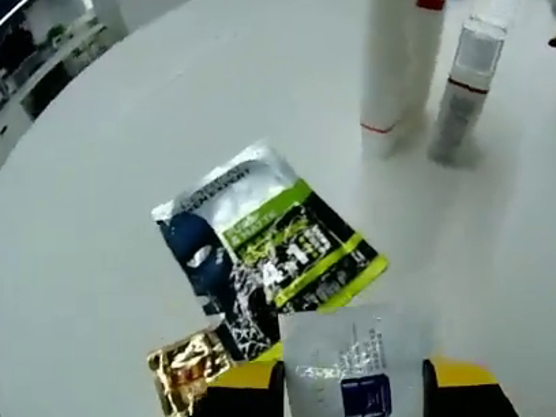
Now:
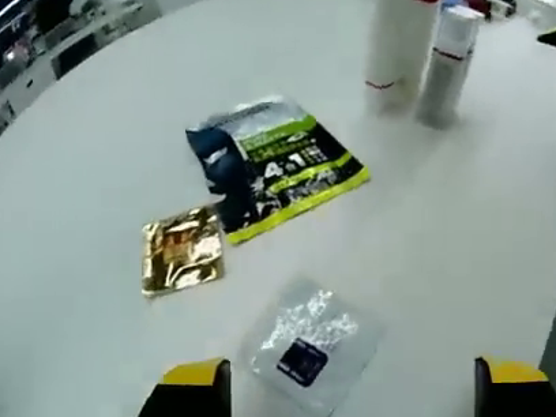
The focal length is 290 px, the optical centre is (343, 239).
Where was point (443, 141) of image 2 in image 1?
[463, 185]
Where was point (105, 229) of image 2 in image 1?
[107, 357]
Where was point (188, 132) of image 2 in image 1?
[160, 223]
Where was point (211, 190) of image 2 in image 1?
[206, 309]
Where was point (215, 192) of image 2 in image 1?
[212, 313]
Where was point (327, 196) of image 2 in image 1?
[342, 301]
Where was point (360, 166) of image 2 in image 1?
[373, 254]
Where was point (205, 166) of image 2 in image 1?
[189, 276]
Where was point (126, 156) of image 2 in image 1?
[101, 255]
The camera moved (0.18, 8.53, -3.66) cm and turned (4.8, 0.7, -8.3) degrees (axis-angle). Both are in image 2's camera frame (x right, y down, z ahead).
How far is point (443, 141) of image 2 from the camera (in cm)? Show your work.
In image 1: (463, 185)
Lens distortion: too large to triangulate
Depth by eye ≈ 25.8 cm
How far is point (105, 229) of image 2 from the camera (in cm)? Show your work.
In image 1: (107, 357)
Lens distortion: too large to triangulate
Depth by eye ≈ 18.2 cm
